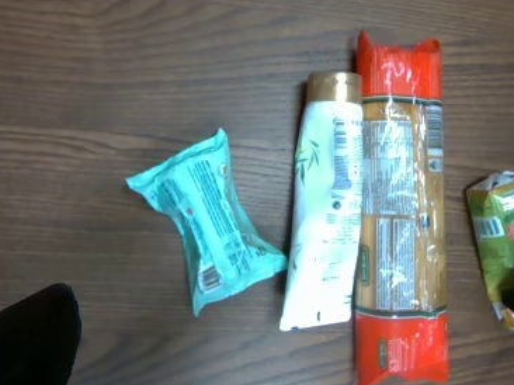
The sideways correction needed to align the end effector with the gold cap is 0.7 inches right.
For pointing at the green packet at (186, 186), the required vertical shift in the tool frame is down.
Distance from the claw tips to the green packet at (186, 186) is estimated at 10.9 inches.
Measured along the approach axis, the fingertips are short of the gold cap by 11.4 inches.
